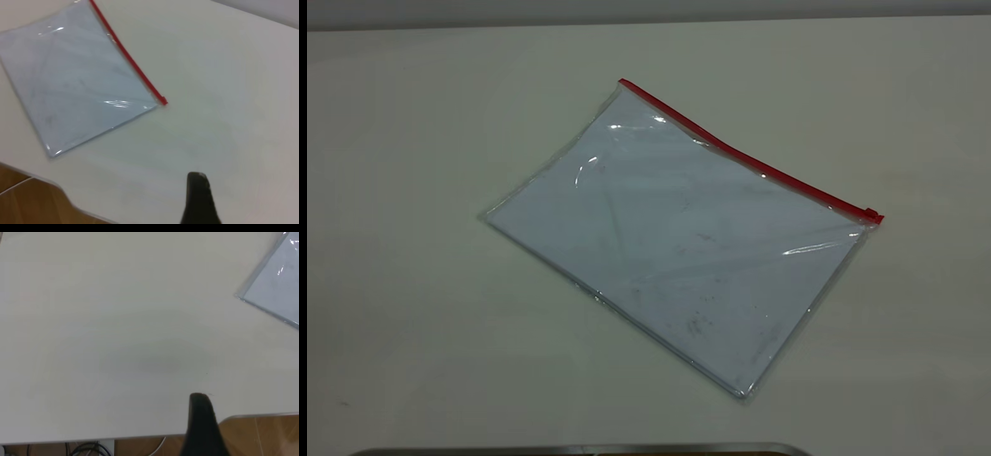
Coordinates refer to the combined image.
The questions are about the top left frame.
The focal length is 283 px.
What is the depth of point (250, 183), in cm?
49.0
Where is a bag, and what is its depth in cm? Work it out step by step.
Location: (75, 75)
Opposite edges: (19, 98), (124, 49)
Size in the image = √((124 − 19)² + (98 − 49)²) = 116 px
Physical size ≈ 23.0 cm
Distance = focal length × physical size / size in the image = 283 × 23.0 / 116 = 56.1 cm
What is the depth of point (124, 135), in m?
0.507
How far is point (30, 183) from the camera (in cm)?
119.0
